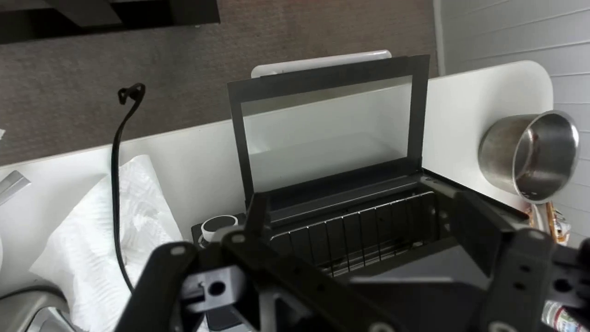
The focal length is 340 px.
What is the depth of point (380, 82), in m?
0.454
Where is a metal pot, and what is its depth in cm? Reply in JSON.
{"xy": [529, 144], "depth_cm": 62.2}
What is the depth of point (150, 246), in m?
0.405
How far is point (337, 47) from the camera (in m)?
1.255
